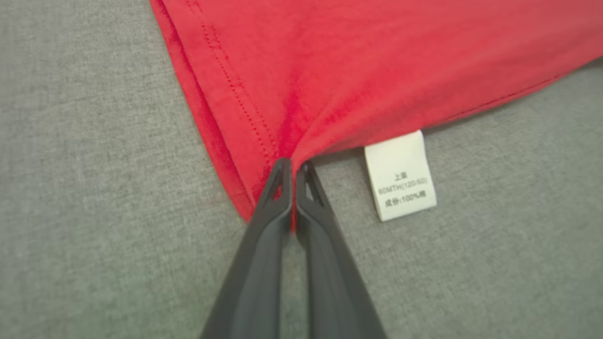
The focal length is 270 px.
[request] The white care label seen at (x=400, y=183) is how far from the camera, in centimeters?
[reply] about 11.1 cm
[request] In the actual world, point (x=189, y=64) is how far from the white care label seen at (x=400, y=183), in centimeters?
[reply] about 10.6 cm
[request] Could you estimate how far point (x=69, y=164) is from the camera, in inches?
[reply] about 3.7 in
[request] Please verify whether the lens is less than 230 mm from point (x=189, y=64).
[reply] yes
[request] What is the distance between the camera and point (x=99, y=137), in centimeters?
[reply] about 9.9 cm
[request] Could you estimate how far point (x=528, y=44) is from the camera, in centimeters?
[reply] about 14.4 cm
